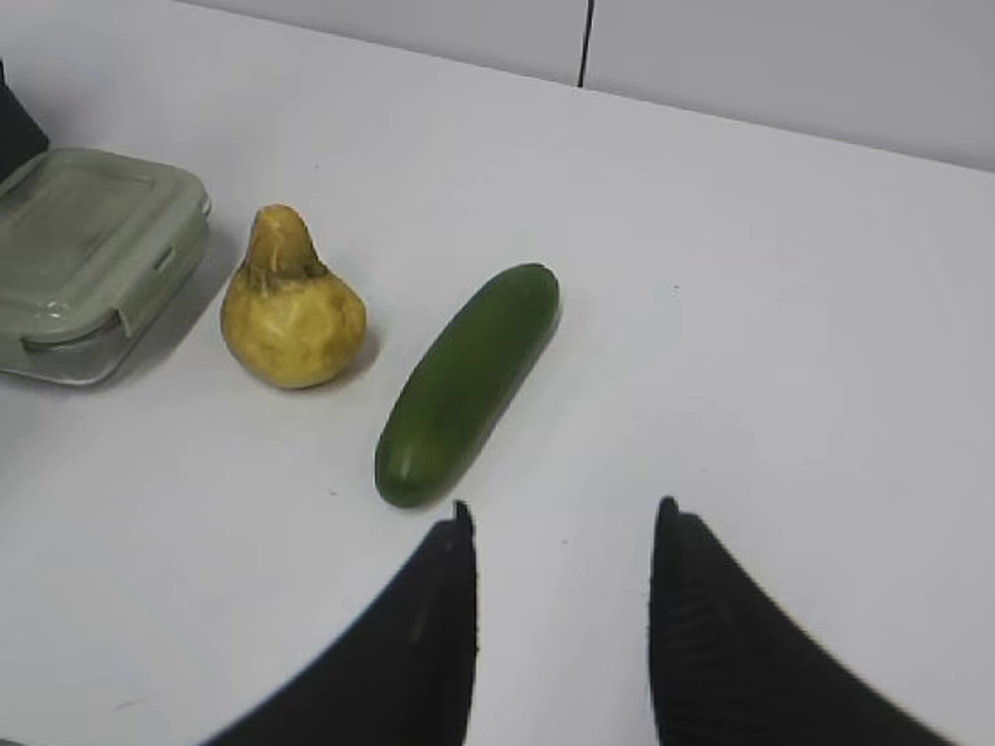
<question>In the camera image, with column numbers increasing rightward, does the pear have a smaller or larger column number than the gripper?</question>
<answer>smaller</answer>
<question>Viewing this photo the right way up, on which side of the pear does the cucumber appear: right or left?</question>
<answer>right</answer>
